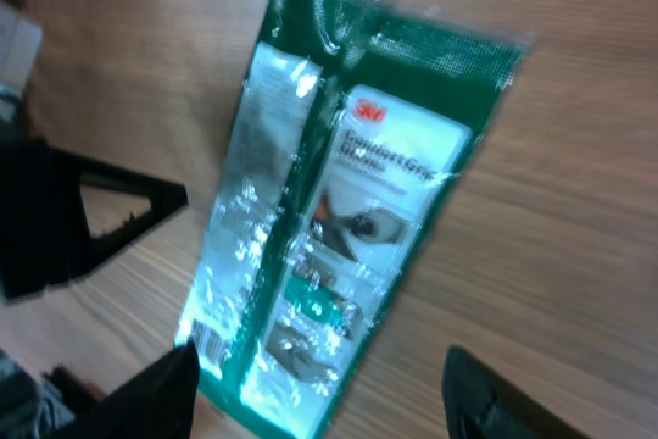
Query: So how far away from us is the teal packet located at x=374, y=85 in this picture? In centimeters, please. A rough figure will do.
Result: The distance from the camera to the teal packet located at x=374, y=85 comes out to 20 centimeters.
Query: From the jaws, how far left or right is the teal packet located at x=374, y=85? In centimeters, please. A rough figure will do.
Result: Compared with the fingertips, the teal packet located at x=374, y=85 sits off to the side by 3 centimeters to the right.
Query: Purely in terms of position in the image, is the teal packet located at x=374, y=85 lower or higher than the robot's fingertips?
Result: The teal packet located at x=374, y=85 is higher in the image.
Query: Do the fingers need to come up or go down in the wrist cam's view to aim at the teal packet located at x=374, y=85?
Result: For the jaws to point directly at the teal packet located at x=374, y=85, the camera frame direction is up.
